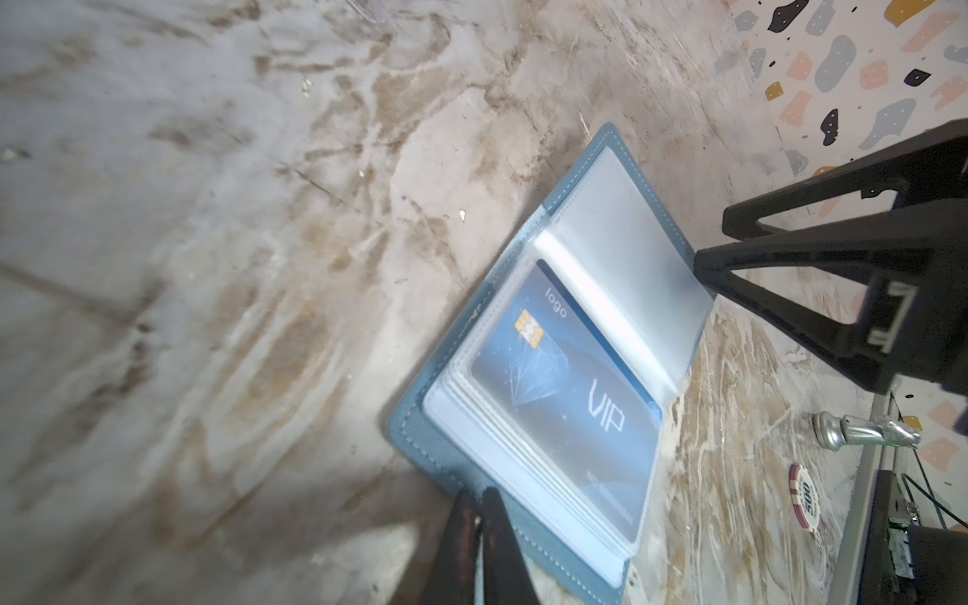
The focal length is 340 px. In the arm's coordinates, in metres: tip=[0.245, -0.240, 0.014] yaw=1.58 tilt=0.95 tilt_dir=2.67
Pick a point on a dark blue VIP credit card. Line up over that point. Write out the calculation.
Dark blue VIP credit card: at (559, 381)
Where the gripper would land: (463, 512)
Offset right in the image ~ 0.029 m
Offset up in the image ~ 0.036 m
Image right, in the arm's axes = (cos(yaw), sin(yaw)) = (cos(1.58), sin(1.58)) = (-0.009, 1.000)
Image up, in the arm's axes = (-sin(yaw), cos(yaw)) = (-1.000, -0.009)
Move = offset right * image right + offset up * image up = 0.029 * (-0.009, 1.000) + 0.036 * (-1.000, -0.009) = (-0.036, 0.029) m
Goal = tip + move = (0.245, -0.240) + (-0.036, 0.029) = (0.209, -0.211) m
Distance to move = sqrt((-0.036)**2 + 0.029**2) = 0.046 m
Lined up already (within 0.02 m)? 0.046 >= 0.02, so no
